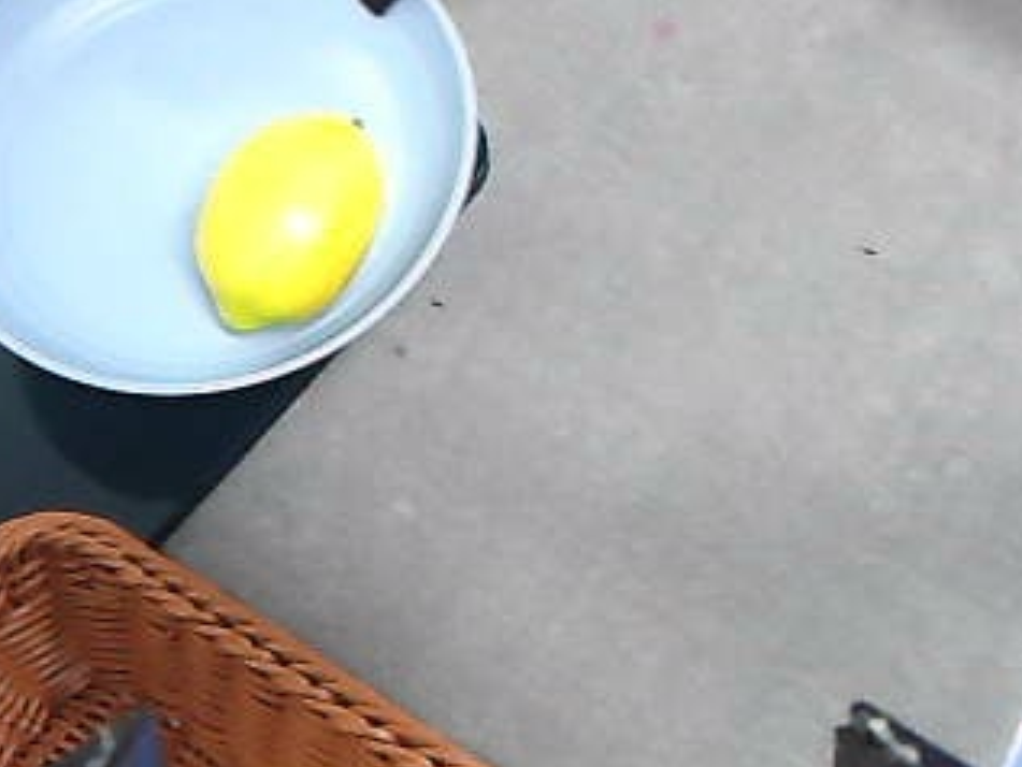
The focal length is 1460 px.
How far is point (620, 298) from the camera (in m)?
0.56
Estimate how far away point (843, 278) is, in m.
0.56
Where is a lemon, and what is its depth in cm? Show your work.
Pixel: (291, 220)
Opposite edges: (274, 122), (306, 319)
Size in the image = sqrt((306 - 274)^2 + (319 - 122)^2) = 200 px
Actual size ≈ 7.5 cm
Depth = focal length * actual size / size in the image = 1460 * 7.5 / 200 = 54.8 cm
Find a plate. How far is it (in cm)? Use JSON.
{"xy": [75, 75], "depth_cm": 60.6}
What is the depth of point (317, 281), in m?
0.53
